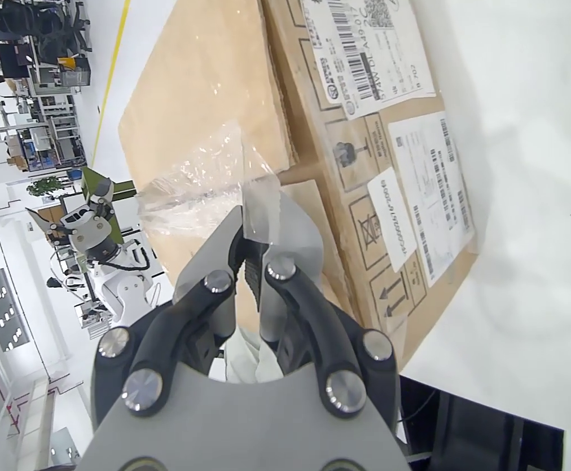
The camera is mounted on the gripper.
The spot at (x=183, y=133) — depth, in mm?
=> I'd say 185mm.
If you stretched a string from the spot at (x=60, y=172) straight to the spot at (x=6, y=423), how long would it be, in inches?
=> Close to 196.6in.
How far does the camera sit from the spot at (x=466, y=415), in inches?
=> The spot at (x=466, y=415) sits about 23.3in away.
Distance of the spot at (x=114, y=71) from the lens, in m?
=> The depth is 2.600m.
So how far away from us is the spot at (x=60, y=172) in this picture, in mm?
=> It's about 5005mm away.
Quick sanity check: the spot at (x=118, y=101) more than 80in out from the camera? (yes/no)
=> Yes
